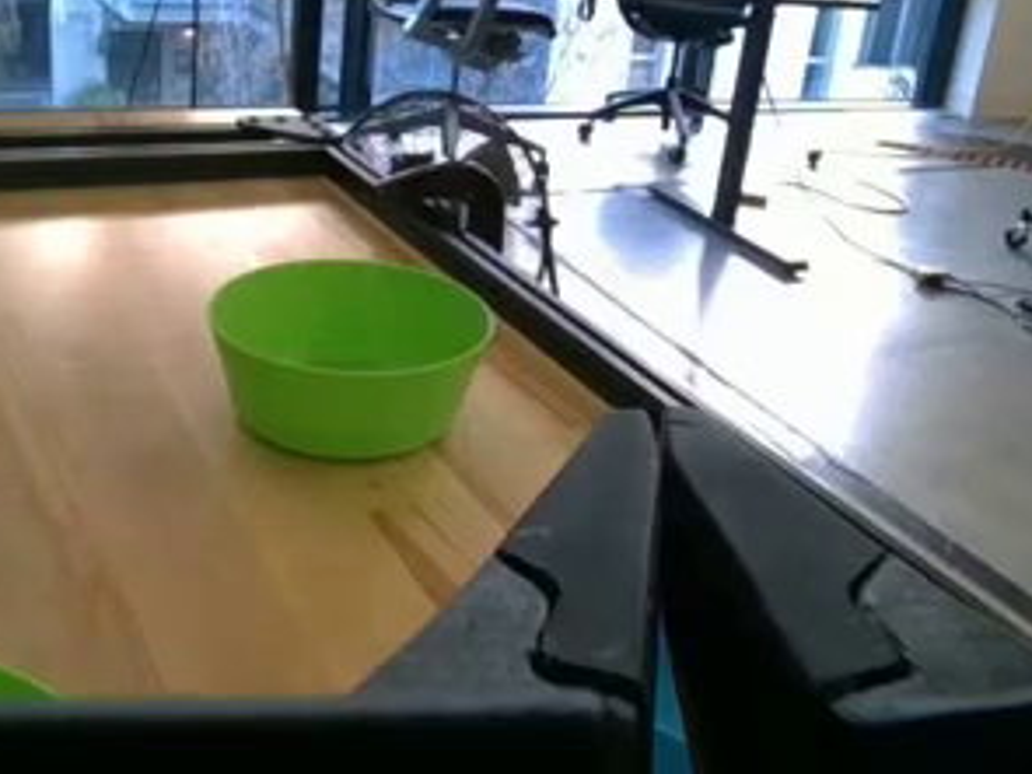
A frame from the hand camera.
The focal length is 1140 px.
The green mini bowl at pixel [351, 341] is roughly 10.2 centimeters across.
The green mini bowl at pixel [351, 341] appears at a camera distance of 52.7 centimeters.
